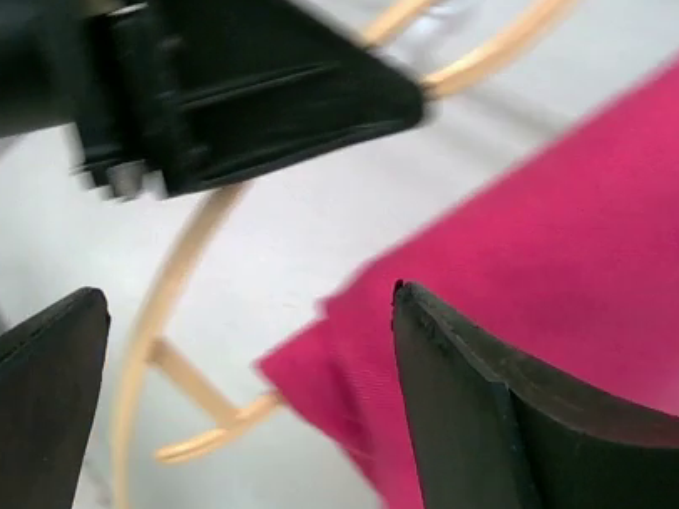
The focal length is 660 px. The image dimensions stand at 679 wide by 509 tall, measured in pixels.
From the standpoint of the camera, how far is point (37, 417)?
103mm

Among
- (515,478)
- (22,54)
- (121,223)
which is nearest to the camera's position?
(515,478)

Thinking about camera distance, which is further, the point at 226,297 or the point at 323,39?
the point at 226,297

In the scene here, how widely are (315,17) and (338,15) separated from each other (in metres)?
0.595

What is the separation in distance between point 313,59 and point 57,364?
106 mm

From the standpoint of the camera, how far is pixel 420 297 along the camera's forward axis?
13.4cm

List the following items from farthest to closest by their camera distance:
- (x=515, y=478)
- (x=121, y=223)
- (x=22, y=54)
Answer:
(x=121, y=223)
(x=22, y=54)
(x=515, y=478)

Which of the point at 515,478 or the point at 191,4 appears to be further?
the point at 191,4

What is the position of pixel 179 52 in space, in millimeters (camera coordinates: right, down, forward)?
(-41, -52, 164)

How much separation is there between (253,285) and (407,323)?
463 mm

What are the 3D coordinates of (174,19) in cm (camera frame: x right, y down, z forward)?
(-4.1, -5.9, 16.0)

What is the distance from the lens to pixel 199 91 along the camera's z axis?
6.68 inches

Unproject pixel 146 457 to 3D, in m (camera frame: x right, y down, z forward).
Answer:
(-0.159, 0.167, 0.540)

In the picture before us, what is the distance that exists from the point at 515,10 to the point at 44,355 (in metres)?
0.651

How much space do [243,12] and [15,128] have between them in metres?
0.069

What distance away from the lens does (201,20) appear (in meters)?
0.163

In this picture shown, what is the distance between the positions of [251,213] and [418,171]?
0.162 m

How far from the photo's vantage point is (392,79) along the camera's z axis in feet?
0.614

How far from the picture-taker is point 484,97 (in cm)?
61.9

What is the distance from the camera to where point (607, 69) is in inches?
23.57

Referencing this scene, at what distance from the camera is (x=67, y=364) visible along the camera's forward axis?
117 mm

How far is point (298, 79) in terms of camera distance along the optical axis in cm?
17.8

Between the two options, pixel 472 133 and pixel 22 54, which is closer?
pixel 22 54
